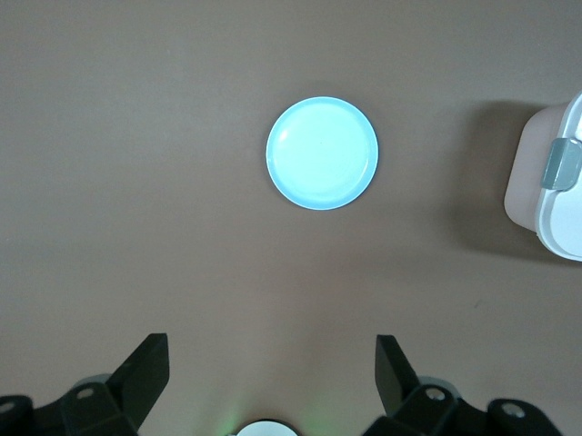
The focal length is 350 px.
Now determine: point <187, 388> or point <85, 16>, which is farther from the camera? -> point <187, 388>
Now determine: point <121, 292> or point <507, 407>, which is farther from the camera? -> point <121, 292>
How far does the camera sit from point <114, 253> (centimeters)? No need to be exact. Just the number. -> 65
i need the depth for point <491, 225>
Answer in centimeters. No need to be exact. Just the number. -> 61
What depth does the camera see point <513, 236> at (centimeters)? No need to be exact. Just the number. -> 62
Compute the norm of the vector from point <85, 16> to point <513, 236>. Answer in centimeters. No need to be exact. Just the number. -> 82
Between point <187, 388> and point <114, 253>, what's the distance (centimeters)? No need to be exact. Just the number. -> 30
